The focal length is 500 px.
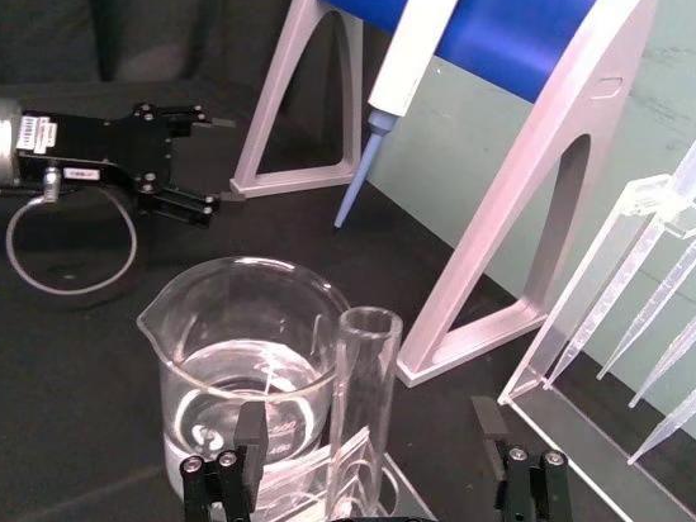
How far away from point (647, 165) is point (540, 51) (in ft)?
1.459

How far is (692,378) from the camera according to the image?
2.194 feet

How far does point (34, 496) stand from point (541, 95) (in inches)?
14.32

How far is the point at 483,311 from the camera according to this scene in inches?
18.74

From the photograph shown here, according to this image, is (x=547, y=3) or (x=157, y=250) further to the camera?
(x=157, y=250)

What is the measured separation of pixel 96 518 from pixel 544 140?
12.95 inches

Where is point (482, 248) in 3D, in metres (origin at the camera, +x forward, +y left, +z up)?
(0.331, -0.088, 0.008)

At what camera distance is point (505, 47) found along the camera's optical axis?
31.3cm

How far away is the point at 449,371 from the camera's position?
0.401 m

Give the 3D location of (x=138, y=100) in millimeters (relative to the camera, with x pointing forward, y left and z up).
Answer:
(687, 294, 225)

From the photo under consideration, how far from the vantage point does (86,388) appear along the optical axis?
322 millimetres

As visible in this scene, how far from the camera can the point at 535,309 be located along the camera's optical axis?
1.495ft

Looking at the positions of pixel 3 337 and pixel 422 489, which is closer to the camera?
pixel 422 489

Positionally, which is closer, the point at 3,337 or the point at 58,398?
the point at 58,398

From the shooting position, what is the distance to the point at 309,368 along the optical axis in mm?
279

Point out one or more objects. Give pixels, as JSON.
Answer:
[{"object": "test tube", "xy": [363, 380]}, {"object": "beaker", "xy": [249, 366]}]

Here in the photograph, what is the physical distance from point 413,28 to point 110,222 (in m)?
0.316

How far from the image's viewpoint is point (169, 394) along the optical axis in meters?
0.232
